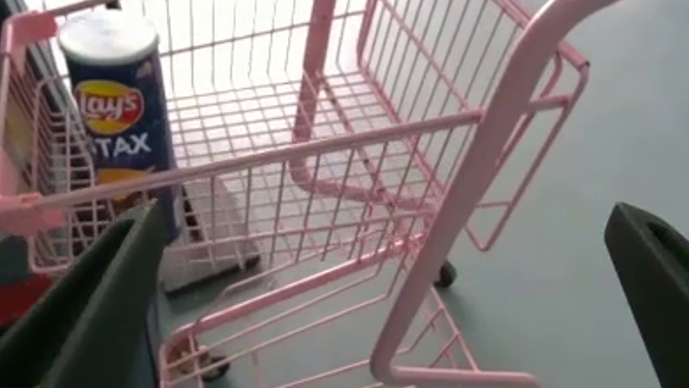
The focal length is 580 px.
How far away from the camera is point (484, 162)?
44.9cm

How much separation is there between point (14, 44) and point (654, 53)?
6.171ft

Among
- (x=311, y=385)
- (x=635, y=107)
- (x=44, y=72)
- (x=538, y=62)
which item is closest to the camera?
(x=538, y=62)

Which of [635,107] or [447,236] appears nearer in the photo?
[447,236]

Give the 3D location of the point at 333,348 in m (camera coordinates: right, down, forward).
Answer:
(-0.024, 0.317, 1.155)

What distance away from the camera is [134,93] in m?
0.419

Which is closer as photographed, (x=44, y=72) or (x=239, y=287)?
(x=44, y=72)

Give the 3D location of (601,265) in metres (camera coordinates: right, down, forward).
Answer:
(0.585, 0.165, 1.301)

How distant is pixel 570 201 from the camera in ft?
4.723

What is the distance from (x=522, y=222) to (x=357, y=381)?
0.576 metres

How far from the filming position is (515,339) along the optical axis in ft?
3.868

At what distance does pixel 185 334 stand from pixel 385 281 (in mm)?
450

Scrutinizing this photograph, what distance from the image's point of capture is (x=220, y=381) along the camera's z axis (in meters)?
1.084

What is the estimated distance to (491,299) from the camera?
124.3 cm

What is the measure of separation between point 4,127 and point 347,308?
2.769ft

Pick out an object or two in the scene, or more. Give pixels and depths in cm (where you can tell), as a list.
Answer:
- navy can (116, 90): 41.1 cm
- cart (482, 136)

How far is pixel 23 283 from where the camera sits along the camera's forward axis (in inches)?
24.79

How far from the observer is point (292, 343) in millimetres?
1160
